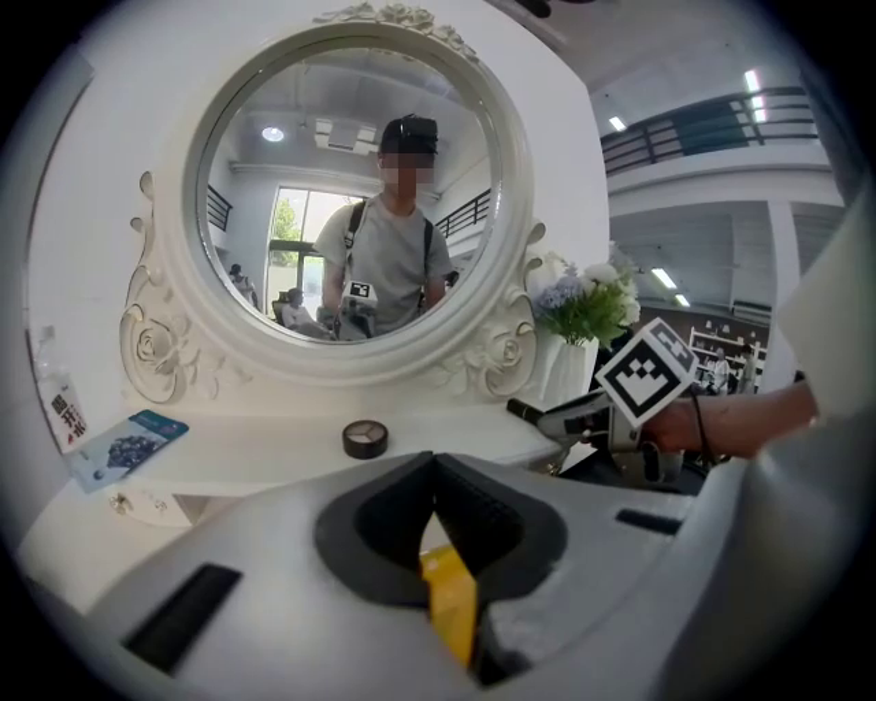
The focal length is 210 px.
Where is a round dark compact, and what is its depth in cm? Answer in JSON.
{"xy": [364, 438], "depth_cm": 19.6}
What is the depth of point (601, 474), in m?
0.21
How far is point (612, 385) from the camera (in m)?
0.16
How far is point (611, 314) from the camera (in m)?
0.29
